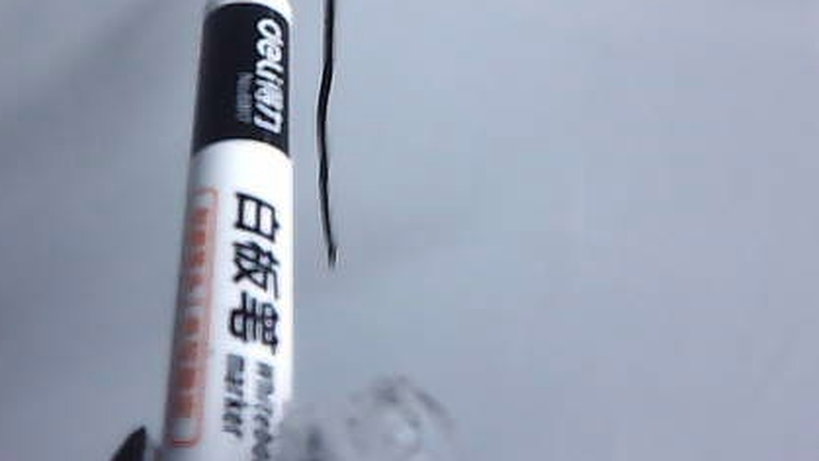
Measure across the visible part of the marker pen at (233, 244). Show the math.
Physical span ≈ 1.4 cm
Endpoints: (182, 239), (291, 251)
Span in pixels = √((291 − 182)² + (251 − 239)²) = 110 px
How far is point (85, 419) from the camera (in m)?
0.38
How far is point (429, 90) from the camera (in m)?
0.24
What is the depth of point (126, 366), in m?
0.35
